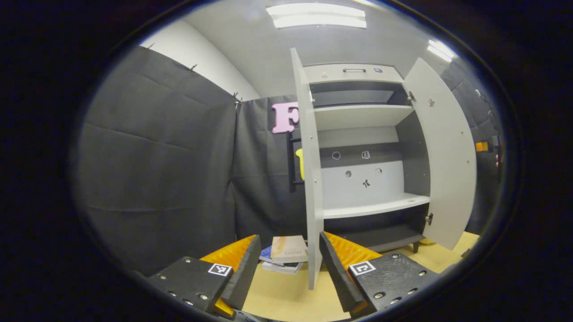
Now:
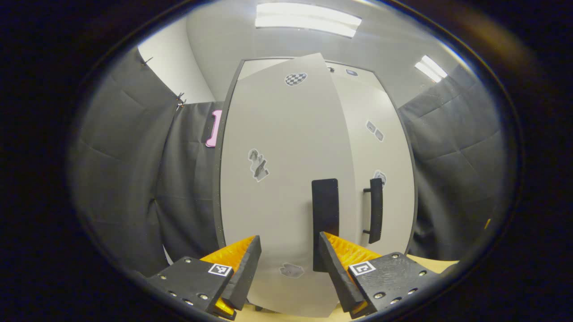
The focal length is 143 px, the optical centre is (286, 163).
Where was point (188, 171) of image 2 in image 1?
[261, 154]
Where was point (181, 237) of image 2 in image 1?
[253, 210]
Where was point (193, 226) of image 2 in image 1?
[266, 199]
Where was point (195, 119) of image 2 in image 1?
[257, 112]
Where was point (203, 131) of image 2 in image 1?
[267, 121]
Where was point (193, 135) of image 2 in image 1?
[259, 125]
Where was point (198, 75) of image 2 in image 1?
[238, 75]
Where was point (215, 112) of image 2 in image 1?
[274, 106]
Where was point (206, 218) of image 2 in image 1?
[278, 190]
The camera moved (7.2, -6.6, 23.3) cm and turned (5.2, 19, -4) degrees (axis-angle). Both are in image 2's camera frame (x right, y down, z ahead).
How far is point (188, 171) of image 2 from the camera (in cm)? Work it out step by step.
Match in image 1: (261, 154)
Lens distortion: too large to triangulate
Depth ≈ 74.2 cm
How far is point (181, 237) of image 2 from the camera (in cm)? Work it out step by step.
Match in image 1: (253, 210)
Lens distortion: too large to triangulate
Depth ≈ 59.3 cm
